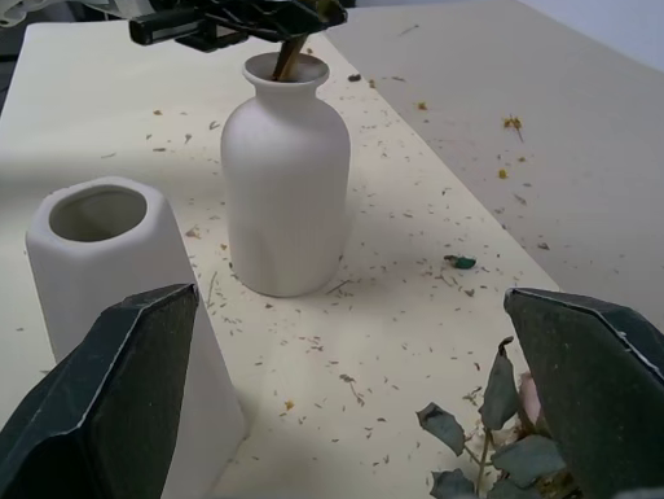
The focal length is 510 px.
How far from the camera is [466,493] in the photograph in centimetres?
20.9

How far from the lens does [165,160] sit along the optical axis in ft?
1.44

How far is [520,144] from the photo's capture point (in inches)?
19.95

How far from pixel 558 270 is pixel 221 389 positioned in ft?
0.86

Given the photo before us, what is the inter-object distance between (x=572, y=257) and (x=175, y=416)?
1.181 feet

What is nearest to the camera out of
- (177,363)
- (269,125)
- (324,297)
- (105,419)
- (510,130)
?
(105,419)

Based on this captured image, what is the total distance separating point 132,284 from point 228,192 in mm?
152

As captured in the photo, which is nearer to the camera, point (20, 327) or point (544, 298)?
point (544, 298)

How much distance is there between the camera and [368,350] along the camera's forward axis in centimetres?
30.2

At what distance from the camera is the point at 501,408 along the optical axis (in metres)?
0.22

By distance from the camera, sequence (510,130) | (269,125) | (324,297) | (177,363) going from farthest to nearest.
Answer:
(510,130) > (324,297) > (269,125) > (177,363)

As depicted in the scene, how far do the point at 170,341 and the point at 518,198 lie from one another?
397mm

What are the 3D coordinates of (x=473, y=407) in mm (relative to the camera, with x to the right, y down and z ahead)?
(77, 86, 279)

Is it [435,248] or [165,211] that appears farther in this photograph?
[435,248]

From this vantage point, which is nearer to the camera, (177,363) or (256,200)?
(177,363)

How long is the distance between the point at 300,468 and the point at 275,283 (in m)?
0.11

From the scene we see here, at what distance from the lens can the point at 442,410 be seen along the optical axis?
0.23 m

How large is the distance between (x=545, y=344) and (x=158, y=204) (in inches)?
4.76

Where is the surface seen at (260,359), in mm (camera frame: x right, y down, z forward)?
(-40, 63, 290)

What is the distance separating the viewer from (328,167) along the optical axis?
276mm

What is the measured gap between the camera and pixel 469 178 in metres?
0.45

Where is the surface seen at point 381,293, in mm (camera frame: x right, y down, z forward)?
(32, 29, 338)

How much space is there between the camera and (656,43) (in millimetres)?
680
